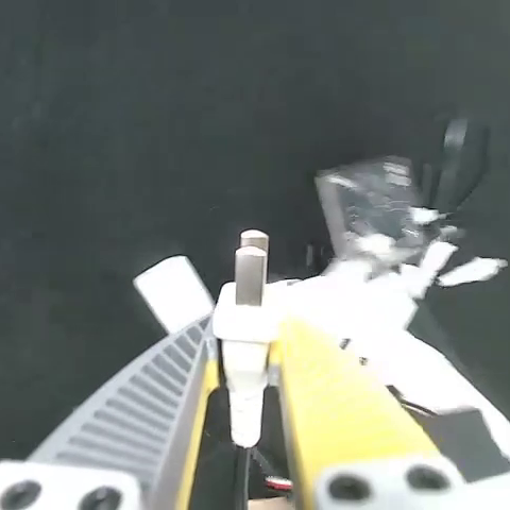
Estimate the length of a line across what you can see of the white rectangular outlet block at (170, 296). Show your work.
Actual span ≈ 3.8 cm
Edge pixels: (151, 309), (200, 279)
Apparent span = √((200 - 151)² + (309 - 279)²) = 57 px
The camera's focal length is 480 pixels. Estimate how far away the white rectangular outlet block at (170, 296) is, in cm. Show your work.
Distance = focal length × actual span / apparent span = 480 × 3.8 / 57 = 32.0 cm
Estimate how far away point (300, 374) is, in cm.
10.3
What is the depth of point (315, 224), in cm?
37.3
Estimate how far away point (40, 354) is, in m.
0.291
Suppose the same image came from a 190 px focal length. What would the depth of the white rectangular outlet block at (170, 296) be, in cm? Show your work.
Distance = focal length × actual span / apparent span = 190 × 3.8 / 57 = 12.7 cm
